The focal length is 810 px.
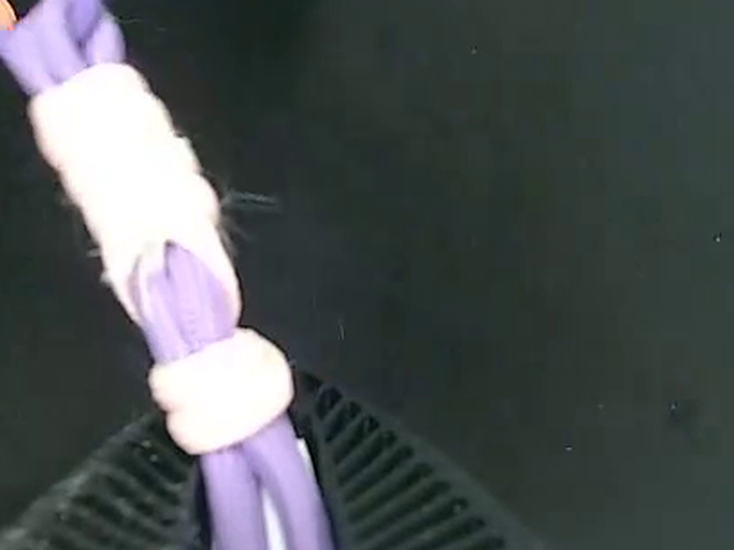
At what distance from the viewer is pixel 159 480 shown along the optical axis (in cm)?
9.8

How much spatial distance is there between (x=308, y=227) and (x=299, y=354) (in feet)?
0.150

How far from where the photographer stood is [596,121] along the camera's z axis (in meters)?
0.354

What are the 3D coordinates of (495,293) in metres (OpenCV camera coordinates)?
(0.051, 0.008, 0.325)

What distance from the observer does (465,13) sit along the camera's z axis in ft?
1.072

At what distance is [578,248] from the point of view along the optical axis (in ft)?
1.132

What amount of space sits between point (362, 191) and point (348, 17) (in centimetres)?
6.5

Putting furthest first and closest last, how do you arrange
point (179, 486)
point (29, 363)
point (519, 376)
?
point (519, 376) > point (29, 363) > point (179, 486)

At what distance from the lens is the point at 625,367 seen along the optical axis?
35.3cm

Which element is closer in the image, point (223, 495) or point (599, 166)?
point (223, 495)

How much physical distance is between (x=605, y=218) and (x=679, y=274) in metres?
0.047

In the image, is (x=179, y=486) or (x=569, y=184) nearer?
(x=179, y=486)

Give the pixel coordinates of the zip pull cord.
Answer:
[130,184]

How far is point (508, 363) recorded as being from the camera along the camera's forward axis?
326 millimetres

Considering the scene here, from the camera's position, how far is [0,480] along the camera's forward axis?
0.793ft

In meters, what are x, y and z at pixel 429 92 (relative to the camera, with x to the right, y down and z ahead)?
(0.024, -0.071, 0.317)

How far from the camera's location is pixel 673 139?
1.227ft
